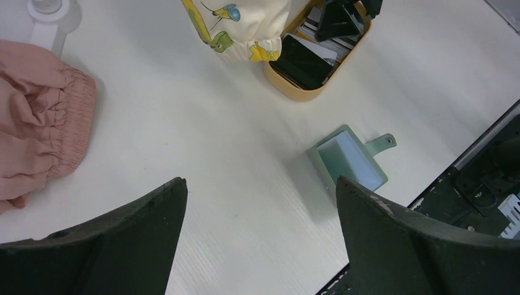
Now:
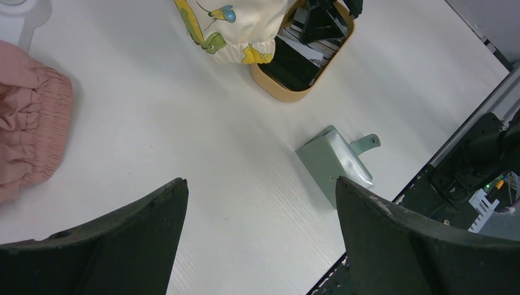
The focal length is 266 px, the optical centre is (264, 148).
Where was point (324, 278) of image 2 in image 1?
[333, 280]
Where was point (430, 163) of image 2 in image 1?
[453, 166]
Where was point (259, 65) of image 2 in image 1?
[270, 63]
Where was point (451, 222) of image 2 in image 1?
[475, 229]
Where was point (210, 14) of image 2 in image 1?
[214, 13]
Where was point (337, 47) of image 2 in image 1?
[352, 46]
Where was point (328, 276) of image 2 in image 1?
[338, 278]
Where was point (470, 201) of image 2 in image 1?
[500, 207]
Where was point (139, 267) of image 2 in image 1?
on the gripper
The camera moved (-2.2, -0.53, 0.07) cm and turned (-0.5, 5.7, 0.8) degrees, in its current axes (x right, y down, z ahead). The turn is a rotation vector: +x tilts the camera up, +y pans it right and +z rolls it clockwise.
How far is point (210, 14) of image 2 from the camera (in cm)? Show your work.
In image 1: (214, 13)
Lens distortion: small
With the camera's turn undone = (214, 13) rotated by (0.5, -5.7, -0.8) degrees = (184, 8)
Shift in x = 184 - 210 = -26 px
Pixels from centre = 184 - 264 = -80 px
Depth = (focal length × move right - pixels from centre × move ahead) / shift = (266 × (-2.2) - (-80) × 0.07) / (-26) = (-585.2 - (-5.6)) / (-26) = -579.6 / (-26) = 22.3 cm
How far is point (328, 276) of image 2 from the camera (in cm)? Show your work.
In image 1: (338, 278)
Lens distortion: small
With the camera's turn undone = (338, 278) rotated by (0.5, -5.7, -0.8) degrees = (312, 271)
Shift in x = 312 - 328 = -16 px
Pixels from centre = 312 - 264 = 48 px
Depth = (focal length × move right - pixels from centre × move ahead) / shift = (266 × (-2.2) - 48 × 0.07) / (-16) = (-585.2 - 3.36) / (-16) = -588.56 / (-16) = 36.8 cm
